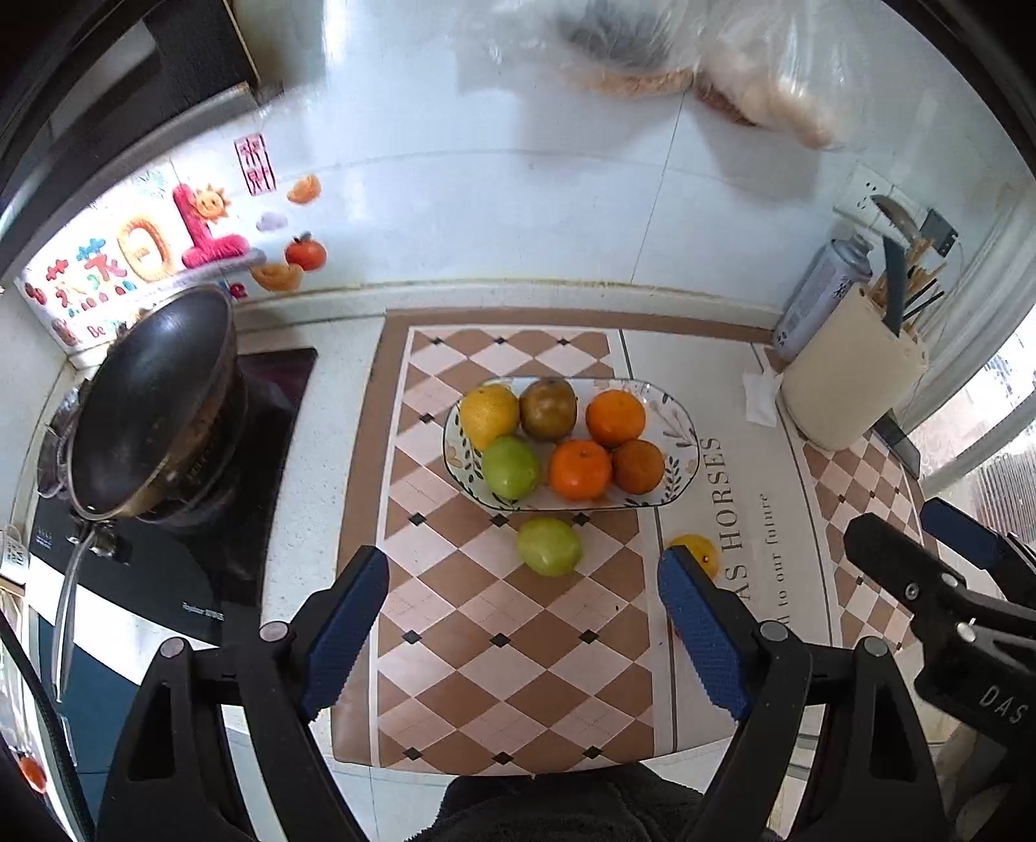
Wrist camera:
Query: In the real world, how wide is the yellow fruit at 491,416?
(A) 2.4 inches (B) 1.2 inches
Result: (A)
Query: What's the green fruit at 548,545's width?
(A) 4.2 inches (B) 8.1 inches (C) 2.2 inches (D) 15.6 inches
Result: (C)
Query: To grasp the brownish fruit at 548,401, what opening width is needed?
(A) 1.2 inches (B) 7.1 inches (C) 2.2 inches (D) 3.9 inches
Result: (C)
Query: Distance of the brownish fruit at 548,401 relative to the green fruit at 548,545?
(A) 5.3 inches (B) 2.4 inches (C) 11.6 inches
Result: (A)
